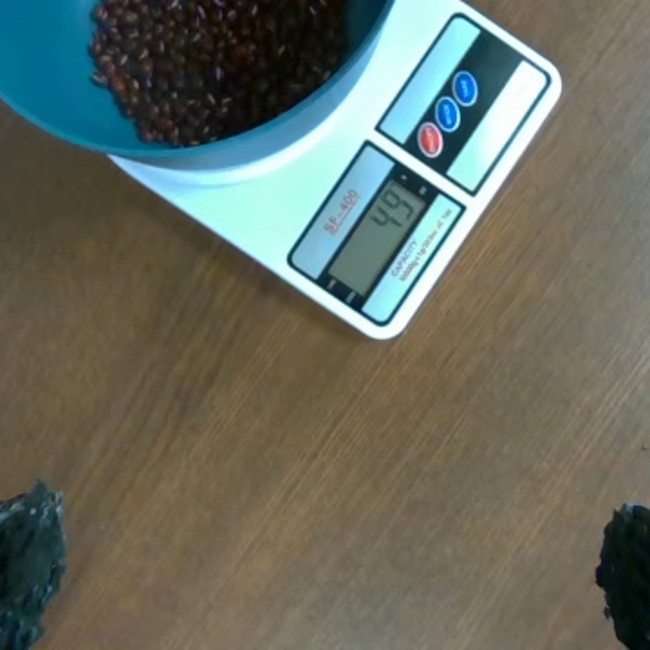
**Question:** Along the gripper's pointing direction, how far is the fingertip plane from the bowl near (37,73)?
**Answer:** 17.8 cm

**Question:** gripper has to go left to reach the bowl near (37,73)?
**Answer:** yes

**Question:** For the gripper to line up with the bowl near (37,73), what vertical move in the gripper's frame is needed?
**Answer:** up: 6.1 cm

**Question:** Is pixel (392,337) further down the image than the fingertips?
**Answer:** no

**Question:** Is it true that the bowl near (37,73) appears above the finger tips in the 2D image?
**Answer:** yes

